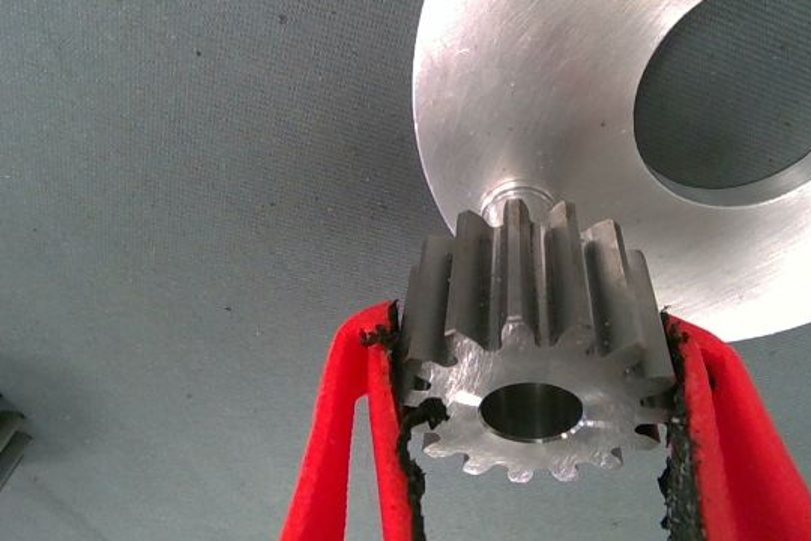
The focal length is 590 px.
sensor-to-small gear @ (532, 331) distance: 8 cm
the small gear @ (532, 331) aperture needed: 4 cm
